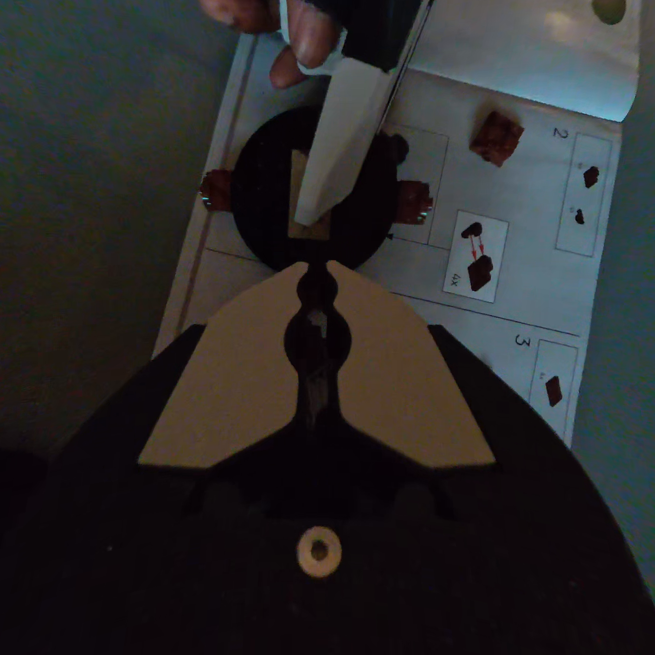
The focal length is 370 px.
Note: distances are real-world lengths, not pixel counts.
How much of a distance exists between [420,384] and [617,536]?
0.121 ft

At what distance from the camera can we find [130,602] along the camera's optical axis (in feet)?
0.156

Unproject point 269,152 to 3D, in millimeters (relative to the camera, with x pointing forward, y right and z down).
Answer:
(139, -22, -68)

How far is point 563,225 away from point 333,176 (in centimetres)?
11.2

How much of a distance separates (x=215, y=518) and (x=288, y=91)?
0.526 ft

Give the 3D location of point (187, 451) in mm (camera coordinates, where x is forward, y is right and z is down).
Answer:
(67, -25, 21)

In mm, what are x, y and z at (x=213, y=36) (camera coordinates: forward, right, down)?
(151, -49, -127)

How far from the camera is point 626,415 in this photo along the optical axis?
16.7 cm

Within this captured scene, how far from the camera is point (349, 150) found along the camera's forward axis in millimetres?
111

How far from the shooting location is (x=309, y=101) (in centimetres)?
15.3

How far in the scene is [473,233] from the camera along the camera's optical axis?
16.0 cm

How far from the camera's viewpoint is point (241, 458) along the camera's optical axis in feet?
0.219

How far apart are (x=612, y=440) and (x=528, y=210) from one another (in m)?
0.105

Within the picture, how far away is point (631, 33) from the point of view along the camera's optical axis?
0.515ft

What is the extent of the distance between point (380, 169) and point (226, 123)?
0.070 metres

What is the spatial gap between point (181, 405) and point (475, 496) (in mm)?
55

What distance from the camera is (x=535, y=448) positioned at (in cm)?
6.9

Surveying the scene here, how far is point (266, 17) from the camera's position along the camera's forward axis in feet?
0.400
